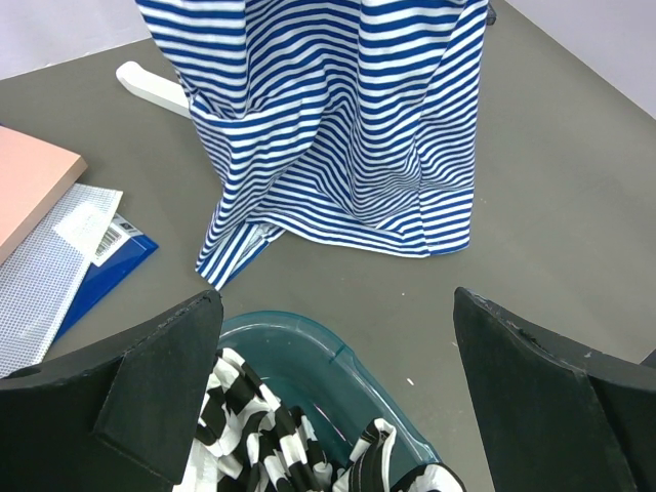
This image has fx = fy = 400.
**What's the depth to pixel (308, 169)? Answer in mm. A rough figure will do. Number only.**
383

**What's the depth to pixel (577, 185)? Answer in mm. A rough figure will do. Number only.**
522

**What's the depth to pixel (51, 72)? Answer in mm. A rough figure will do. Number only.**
525

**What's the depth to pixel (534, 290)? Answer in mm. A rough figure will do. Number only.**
443

